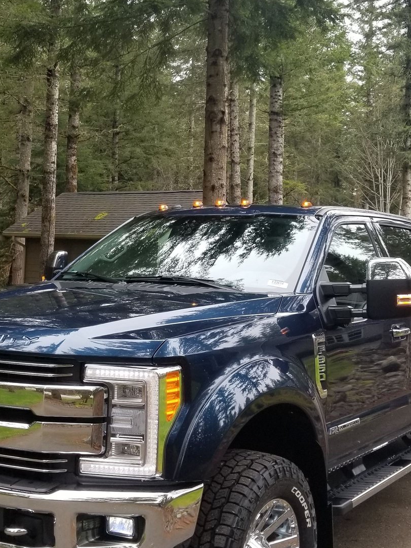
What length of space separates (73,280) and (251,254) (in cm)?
111

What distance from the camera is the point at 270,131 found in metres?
19.9

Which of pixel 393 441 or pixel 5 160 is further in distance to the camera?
pixel 5 160

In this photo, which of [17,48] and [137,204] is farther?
[137,204]

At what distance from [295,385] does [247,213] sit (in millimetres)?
1451

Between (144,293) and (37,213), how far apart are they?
20476 mm

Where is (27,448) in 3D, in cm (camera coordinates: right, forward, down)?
(-67, 267, 65)

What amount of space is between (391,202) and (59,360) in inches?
1184

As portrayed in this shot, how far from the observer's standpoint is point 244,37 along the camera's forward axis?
1096 centimetres

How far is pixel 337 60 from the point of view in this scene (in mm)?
20380

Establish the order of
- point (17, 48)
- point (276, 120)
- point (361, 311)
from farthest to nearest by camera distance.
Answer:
point (276, 120) > point (17, 48) > point (361, 311)

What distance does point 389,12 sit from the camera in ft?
79.0

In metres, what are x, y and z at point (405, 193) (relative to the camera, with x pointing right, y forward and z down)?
(6.89, 24.61, -2.82)

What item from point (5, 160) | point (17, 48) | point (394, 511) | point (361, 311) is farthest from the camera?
point (5, 160)

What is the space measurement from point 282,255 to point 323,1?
7580mm

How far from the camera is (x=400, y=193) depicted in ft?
96.0

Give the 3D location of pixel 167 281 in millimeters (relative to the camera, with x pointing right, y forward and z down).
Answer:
(-211, 3900, 36)

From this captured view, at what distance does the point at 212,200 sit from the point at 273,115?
11033 millimetres

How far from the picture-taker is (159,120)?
30.8 m

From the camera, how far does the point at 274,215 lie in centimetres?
434

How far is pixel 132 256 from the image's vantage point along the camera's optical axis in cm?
440

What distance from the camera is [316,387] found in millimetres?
3508

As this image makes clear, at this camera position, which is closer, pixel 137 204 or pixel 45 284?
pixel 45 284
